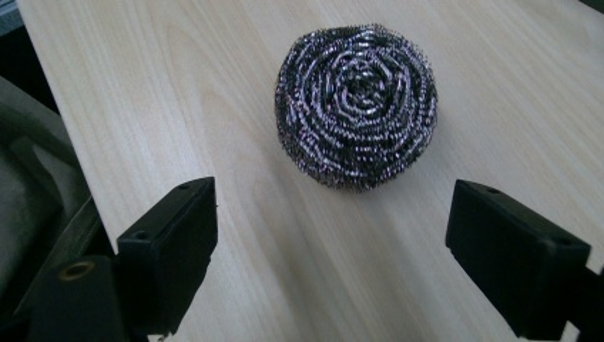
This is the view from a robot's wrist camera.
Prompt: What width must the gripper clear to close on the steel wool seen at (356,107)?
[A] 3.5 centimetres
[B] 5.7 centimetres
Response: B

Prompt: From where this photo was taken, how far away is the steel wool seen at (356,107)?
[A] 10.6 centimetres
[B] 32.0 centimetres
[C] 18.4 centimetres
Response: A

